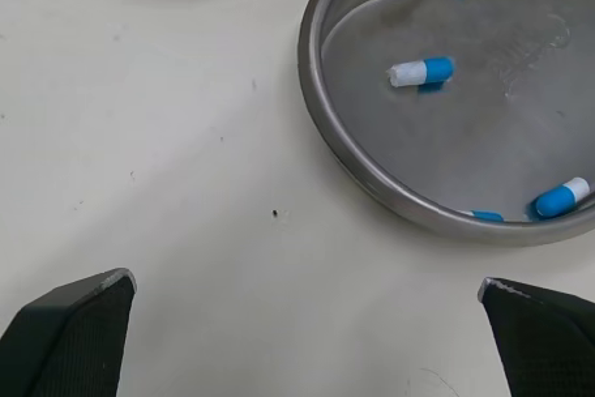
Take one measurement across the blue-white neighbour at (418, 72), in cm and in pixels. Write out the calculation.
True size ~ 2.2 cm
Edge pixels: (389, 76), (453, 68)
Apparent size = sqrt((453 - 389)**2 + (76 - 68)**2) = 64 px
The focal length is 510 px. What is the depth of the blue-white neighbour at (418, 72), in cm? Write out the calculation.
Distance from the camera = focal length * true size / apparent size = 510 * 2.2 / 64 = 17.5 cm
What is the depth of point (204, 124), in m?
0.171
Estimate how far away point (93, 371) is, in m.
0.079
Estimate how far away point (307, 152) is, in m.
0.172
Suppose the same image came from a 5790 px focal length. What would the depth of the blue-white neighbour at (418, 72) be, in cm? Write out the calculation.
Distance from the camera = focal length * true size / apparent size = 5790 * 2.2 / 64 = 199.0 cm
